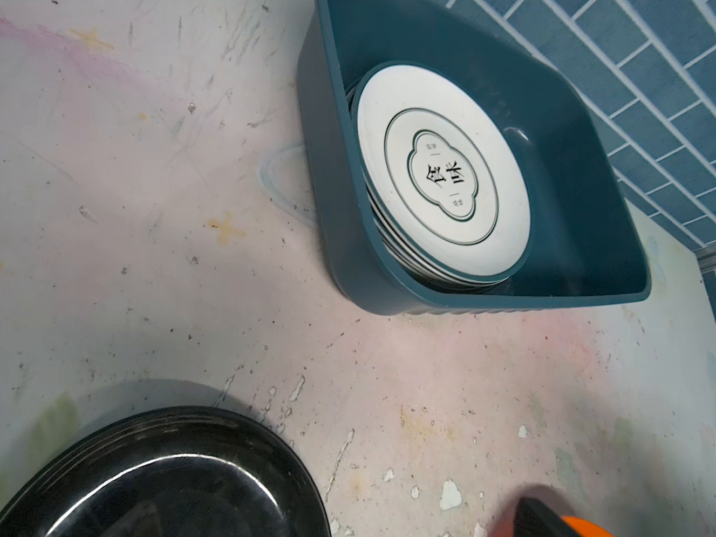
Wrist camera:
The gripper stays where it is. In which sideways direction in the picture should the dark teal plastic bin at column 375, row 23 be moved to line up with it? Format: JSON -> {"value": "left"}
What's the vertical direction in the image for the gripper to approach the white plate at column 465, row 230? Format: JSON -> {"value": "up"}
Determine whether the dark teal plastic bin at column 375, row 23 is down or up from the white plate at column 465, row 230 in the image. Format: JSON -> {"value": "up"}
